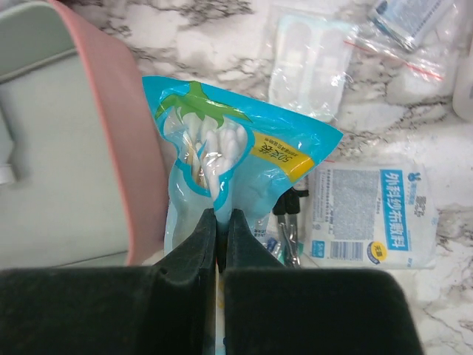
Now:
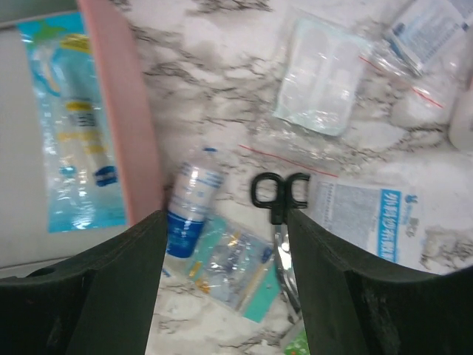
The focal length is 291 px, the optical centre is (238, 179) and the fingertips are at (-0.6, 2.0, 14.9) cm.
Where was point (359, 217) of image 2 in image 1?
[361, 200]
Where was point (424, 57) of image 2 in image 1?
[414, 30]
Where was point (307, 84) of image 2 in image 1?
[295, 76]
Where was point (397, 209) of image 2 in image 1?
[401, 189]
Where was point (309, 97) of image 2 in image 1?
[298, 87]
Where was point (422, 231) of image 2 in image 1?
[432, 209]
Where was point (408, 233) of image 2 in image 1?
[416, 212]
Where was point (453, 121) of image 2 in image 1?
[455, 91]
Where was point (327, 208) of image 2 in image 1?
[327, 194]
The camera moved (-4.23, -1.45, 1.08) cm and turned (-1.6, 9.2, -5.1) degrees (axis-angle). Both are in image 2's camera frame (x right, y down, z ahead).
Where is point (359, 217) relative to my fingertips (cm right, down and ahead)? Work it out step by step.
Match in image 1: (361, 200)
Lens distortion: small
Without the rotation = (361, 200) rotated by (1.6, -9.2, 5.1) degrees = (307, 199)
Parallax in x = 307 − 359 = -52 px
Pixels from centre = 307 − 238 = 69 px
Depth = (focal length × move right − pixels from centre × move ahead) / parallax = (291 × (-4.23) − 69 × 1.08) / (-52) = (-1230.93 − 74.52) / (-52) = -1305.45 / (-52) = 25.1 cm
Right of the camera = (x − centre x) × depth / focal length = (359 − 238) × 25.1 / 291 = 10.4 cm
Down from the camera = (y − centre y) × depth / focal length = (217 − 179) × 25.1 / 291 = 3.3 cm
From the fingertips = (right, down, depth) − fingertips = (10.4, 3.3, 25.1) − (-0.6, 2.0, 14.9) = (11.0, 1.3, 10.2) cm
Would closing now pinch that exact spot? no
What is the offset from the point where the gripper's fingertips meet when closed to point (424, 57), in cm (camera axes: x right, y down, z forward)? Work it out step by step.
Match in image 1: (414, 30)
Lens distortion: small
Without the rotation = (414, 30) rotated by (1.6, -9.2, 5.1) degrees = (369, 45)
Parallax in x = 369 − 424 = -55 px
Pixels from centre = 369 − 238 = 131 px
Depth = (focal length × move right − pixels from centre × move ahead) / parallax = (291 × (-4.23) − 131 × 1.08) / (-55) = (-1230.93 − 141.48) / (-55) = -1372.41 / (-55) = 25.0 cm
Right of the camera ≈ 16.3 cm
Down from the camera ≈ -10.6 cm
From the fingertips = (right, down, depth) − fingertips = (16.3, -10.6, 25.0) − (-0.6, 2.0, 14.9) = (16.9, -12.6, 10.1) cm
Would closing now pinch that exact spot? no
